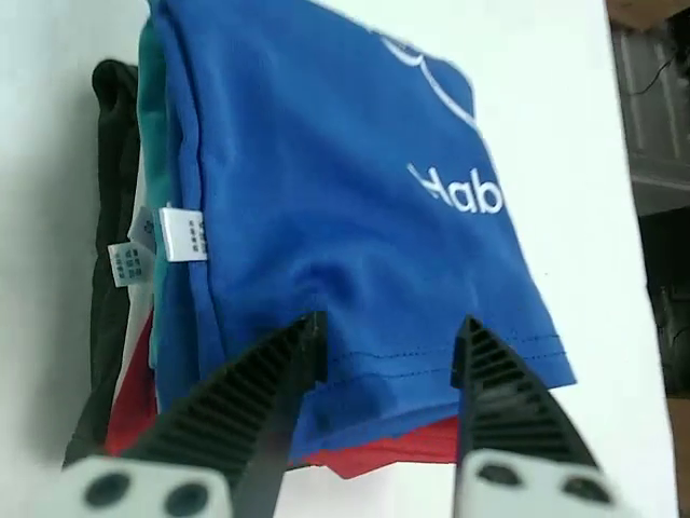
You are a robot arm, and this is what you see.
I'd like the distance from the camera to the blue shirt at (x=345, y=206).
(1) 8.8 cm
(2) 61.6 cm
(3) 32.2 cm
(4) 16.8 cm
4
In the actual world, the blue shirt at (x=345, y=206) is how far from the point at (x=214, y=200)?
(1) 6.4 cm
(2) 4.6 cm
2
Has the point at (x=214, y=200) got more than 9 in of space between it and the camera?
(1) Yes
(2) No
2
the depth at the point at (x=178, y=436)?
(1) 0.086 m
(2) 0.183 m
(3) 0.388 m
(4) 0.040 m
1
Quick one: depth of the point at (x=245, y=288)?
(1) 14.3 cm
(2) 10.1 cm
1
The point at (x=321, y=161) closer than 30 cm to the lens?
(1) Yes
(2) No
1
